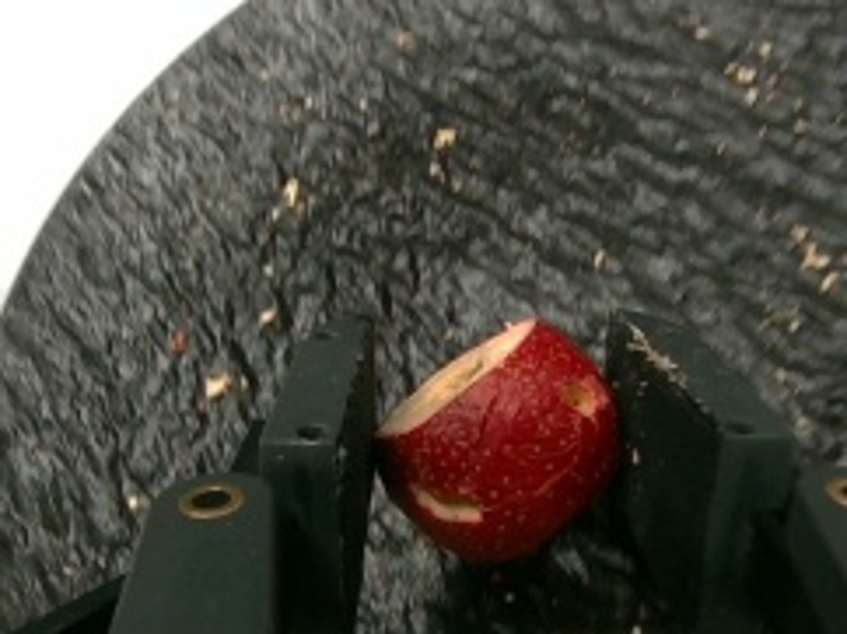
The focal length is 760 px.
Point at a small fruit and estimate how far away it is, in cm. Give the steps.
Location: (495, 446)
Edges: (418, 521), (594, 367)
Size in the image = √((594 - 418)² + (521 - 367)²) = 234 px
True size ≈ 2.8 cm
Depth = focal length × true size / size in the image = 760 × 2.8 / 234 = 9.1 cm
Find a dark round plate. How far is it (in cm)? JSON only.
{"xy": [838, 162], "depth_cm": 12.4}
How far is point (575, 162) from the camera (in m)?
0.149
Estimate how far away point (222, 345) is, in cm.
16.0
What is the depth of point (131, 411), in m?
0.156
